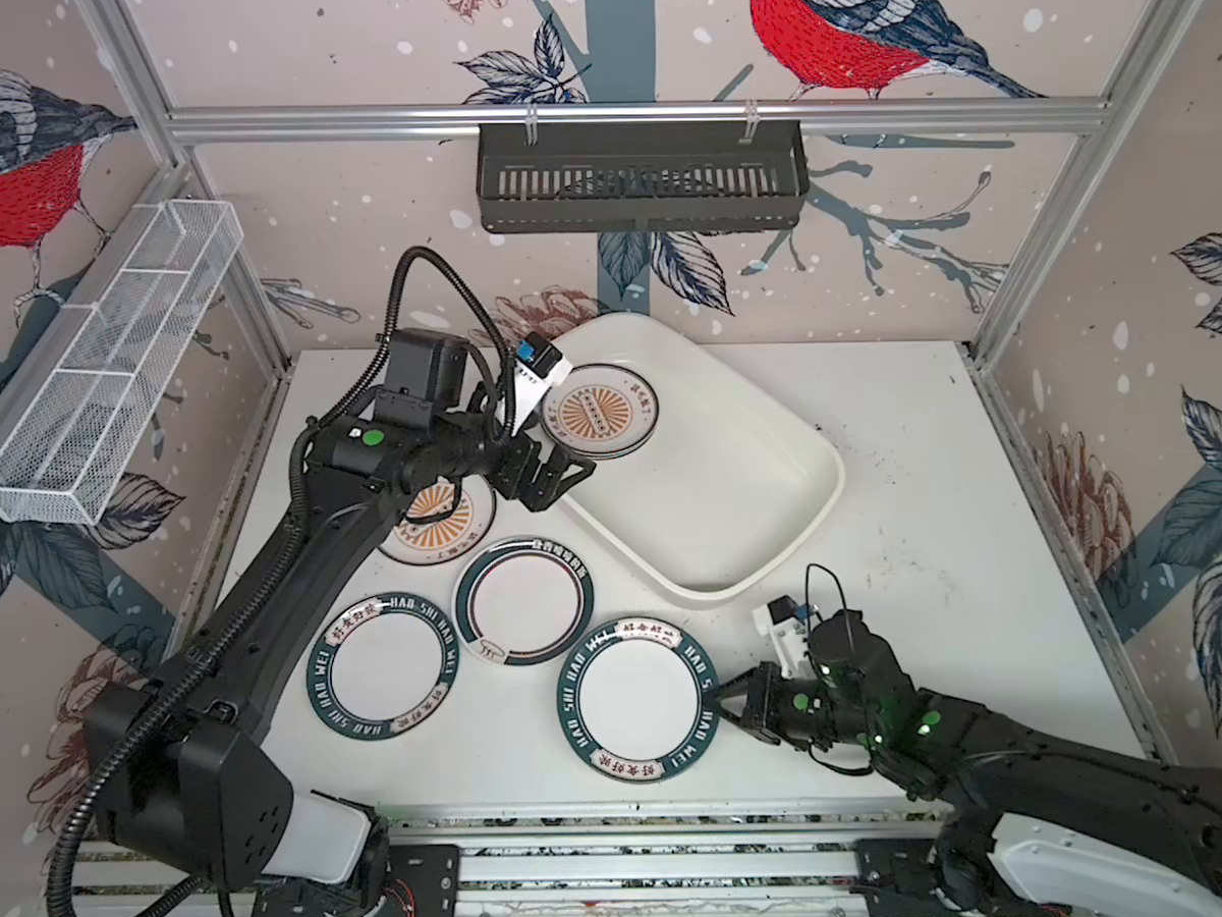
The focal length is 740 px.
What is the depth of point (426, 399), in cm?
60.3
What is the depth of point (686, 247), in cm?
113.6
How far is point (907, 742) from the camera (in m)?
0.64
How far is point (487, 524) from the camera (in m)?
1.01
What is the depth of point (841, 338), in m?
1.26
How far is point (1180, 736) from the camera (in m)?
0.88
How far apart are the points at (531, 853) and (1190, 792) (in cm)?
58.6
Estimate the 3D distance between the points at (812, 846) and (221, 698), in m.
0.64
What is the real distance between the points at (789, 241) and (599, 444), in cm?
42.4
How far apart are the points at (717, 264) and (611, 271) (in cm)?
16.7
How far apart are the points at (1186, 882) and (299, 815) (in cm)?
59.9
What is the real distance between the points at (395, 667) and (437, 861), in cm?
22.1
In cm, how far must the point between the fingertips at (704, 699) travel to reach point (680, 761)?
7.2
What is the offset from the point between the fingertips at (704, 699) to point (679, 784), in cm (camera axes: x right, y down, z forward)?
-3.3, 6.9, -5.0
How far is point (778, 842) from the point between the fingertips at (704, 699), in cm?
15.9
